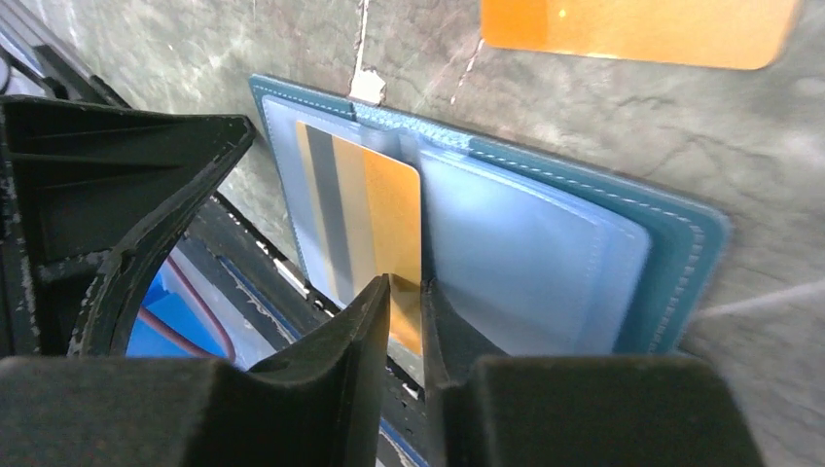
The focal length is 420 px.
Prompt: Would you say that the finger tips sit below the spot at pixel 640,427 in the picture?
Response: no

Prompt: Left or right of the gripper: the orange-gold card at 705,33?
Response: right

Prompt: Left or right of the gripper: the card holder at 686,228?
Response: right

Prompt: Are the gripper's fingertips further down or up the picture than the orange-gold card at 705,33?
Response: down

